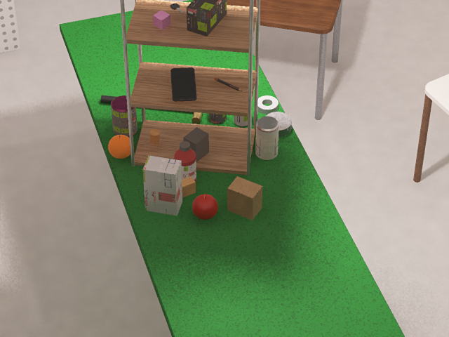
which farther the point at column 127, row 227 or the phone seen at column 183, row 84: point at column 127, row 227
the point at column 272, row 6 camera distance (feet): 16.1
the point at column 155, row 78 camera range (feet): 12.0
farther from camera (the box seen at column 163, row 185 vs the point at column 150, row 296): point at column 150, row 296
